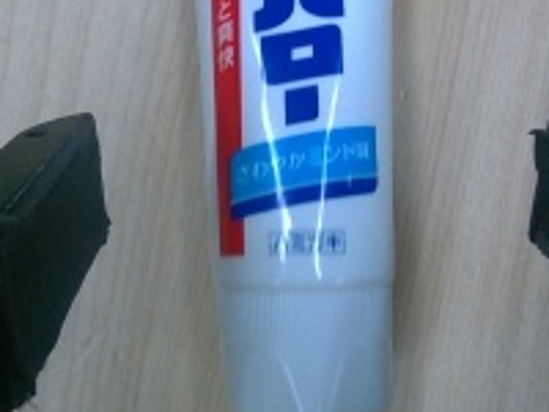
closer to camera: the spot at pixel column 190, row 149 or the spot at pixel column 31, row 330? Return JSON.
=> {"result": "spot at pixel column 31, row 330"}
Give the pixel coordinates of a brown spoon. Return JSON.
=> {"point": null}
Please tell me the depth of the toothpaste tube @ column 295, row 103 as seen from the camera. Measure in cm. Return JSON.
=> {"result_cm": 12.3}
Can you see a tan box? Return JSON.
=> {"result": false}
